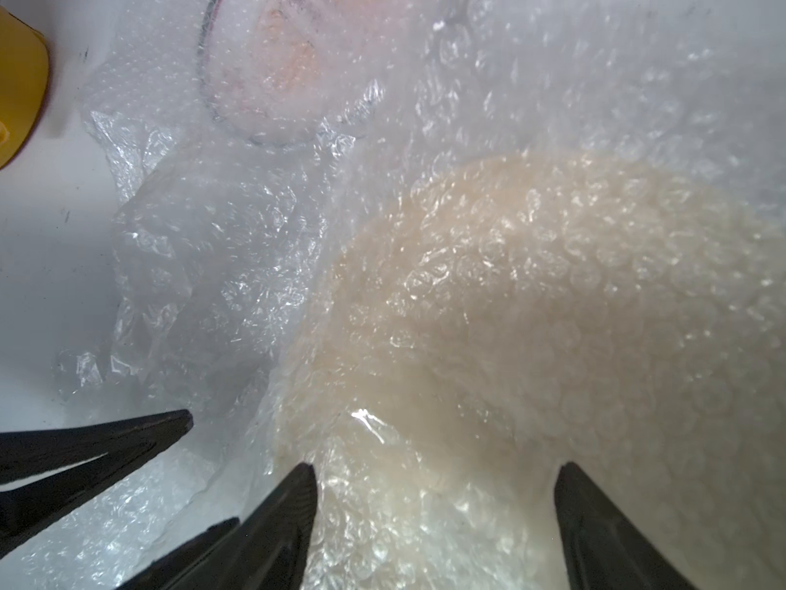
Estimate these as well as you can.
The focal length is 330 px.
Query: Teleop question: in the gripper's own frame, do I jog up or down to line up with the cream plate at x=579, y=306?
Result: Up
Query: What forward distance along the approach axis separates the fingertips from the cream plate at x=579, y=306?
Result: 5.7 centimetres
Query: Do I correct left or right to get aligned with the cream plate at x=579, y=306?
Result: Right
